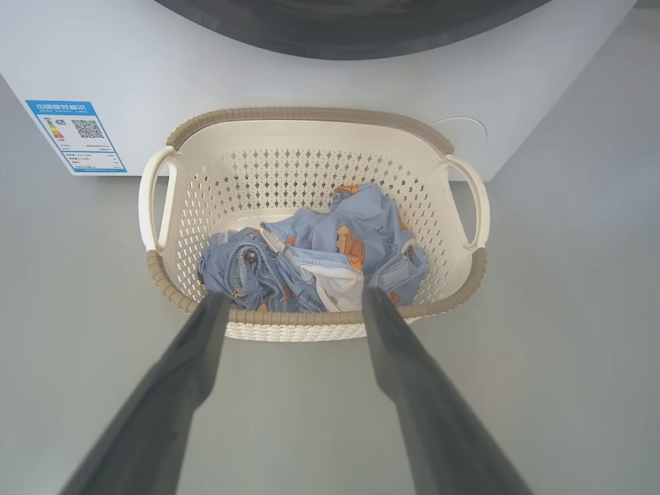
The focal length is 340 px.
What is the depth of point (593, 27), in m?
0.29
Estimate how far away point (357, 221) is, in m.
0.39
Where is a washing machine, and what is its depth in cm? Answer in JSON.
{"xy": [194, 68], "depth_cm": 30.4}
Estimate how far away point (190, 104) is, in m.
0.34
